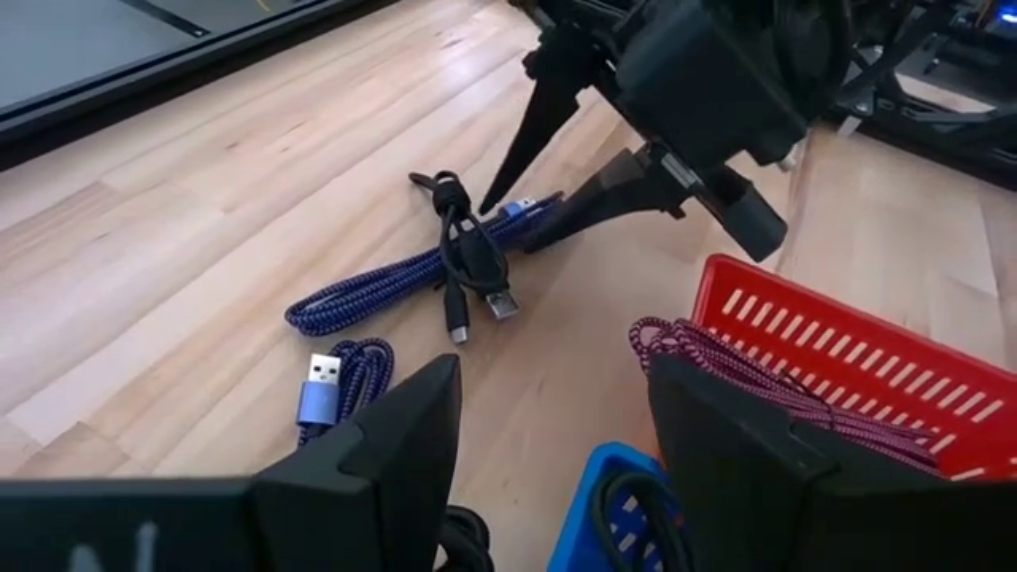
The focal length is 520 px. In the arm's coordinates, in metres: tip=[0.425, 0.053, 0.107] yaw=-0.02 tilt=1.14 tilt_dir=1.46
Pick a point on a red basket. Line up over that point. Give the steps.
Red basket: pixel (881, 372)
Where the gripper would land: (485, 556)
Error right in the picture ≈ 0.164 m
Error up in the picture ≈ 0.067 m
Picture right, in the arm's axes = (cos(yaw), sin(yaw)) = (cos(-0.02), sin(-0.02)) = (1.000, -0.020)
Picture up, in the arm's axes = (-sin(yaw), cos(yaw)) = (0.020, 1.000)
Move = error right * picture right + error up * picture up = 0.164 * (1.000, -0.020) + 0.067 * (0.020, 1.000) = (0.165, 0.064) m
New position = tip + move = (0.425, 0.053) + (0.165, 0.064) = (0.590, 0.117) m
Length of the move = sqrt(0.165^2 + 0.064^2) = 0.177 m
Lined up before moving (within 0.02 m)? 0.177 >= 0.02, so no
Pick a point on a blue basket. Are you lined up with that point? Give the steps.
Blue basket: pixel (615, 458)
Where the gripper would land: (485, 556)
Error right in the picture ≈ 0.032 m
Error up in the picture ≈ 0.011 m
Picture right, in the arm's axes = (cos(yaw), sin(yaw)) = (cos(-0.02), sin(-0.02)) = (1.000, -0.020)
Picture up, in the arm's axes = (-sin(yaw), cos(yaw)) = (0.020, 1.000)
Move = error right * picture right + error up * picture up = 0.032 * (1.000, -0.020) + 0.011 * (0.020, 1.000) = (0.032, 0.010) m
New position = tip + move = (0.425, 0.053) + (0.032, 0.010) = (0.457, 0.063) m
Length of the move = sqrt(0.032^2 + 0.010^2) = 0.034 m
Lined up (within 0.02 m)? 0.034 >= 0.02, so no
